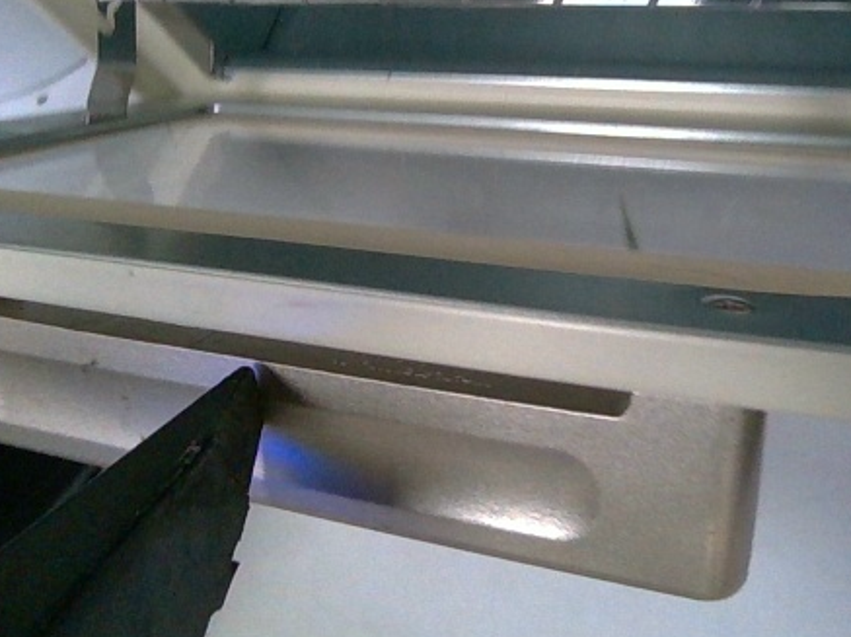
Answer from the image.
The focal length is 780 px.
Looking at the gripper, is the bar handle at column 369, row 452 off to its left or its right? left
